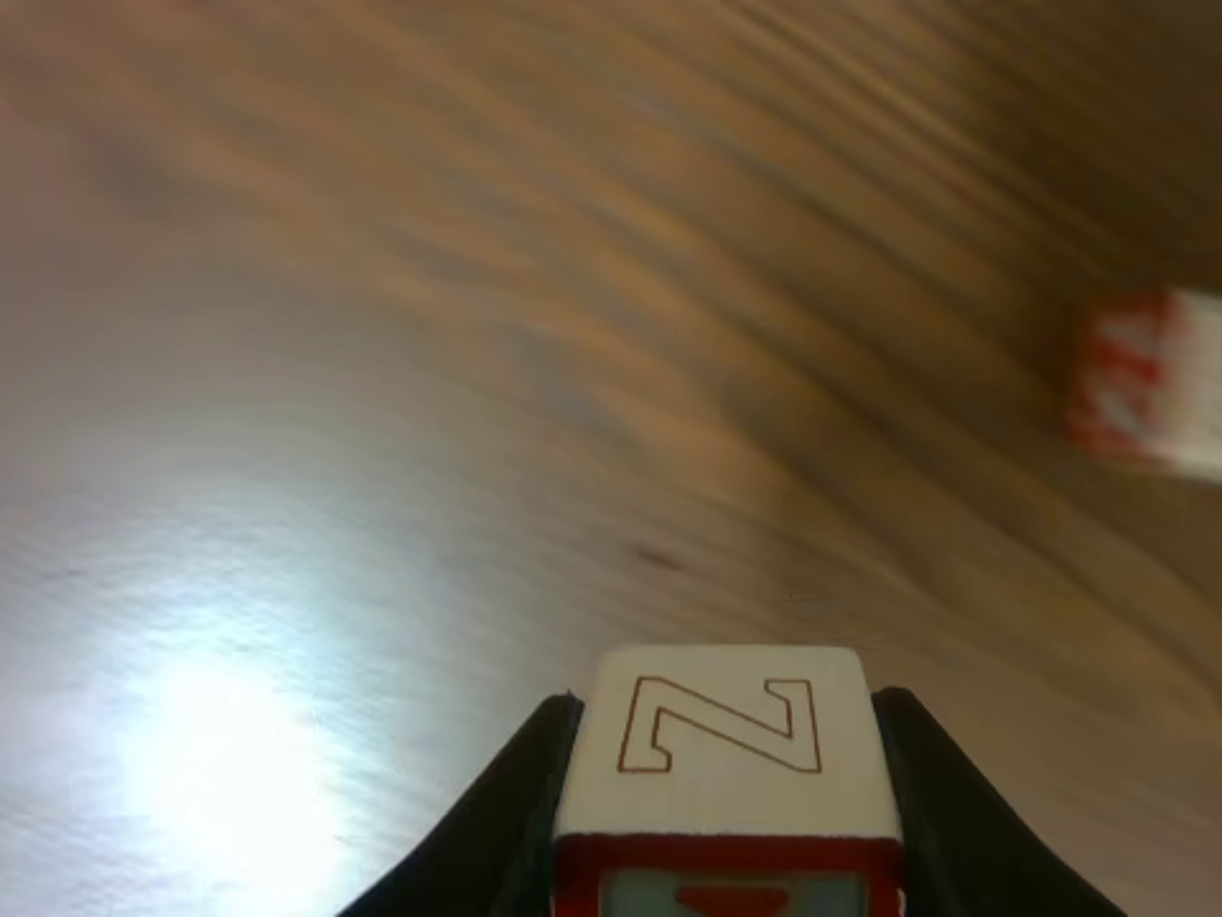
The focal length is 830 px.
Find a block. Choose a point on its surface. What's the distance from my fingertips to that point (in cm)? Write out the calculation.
Where the fingertips would meet: at (711, 758), depth ~ 9.5 cm
Block: at (729, 818), depth ~ 7.0 cm
Forward = object depth - fingertip depth = 7.0 - 9.5 = -2.5 cm
Right of the fingertips ~ 0.2 cm
Down from the fingertips ~ -0.4 cm
Straight-line distance = sqrt(forward**2 + right**2 + down**2) = sqrt((-2.5)**2 + 0.2**2 + (-0.4)**2) = 2.5 cm
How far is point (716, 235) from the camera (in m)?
0.17
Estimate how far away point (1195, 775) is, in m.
0.19
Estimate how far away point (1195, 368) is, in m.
0.15
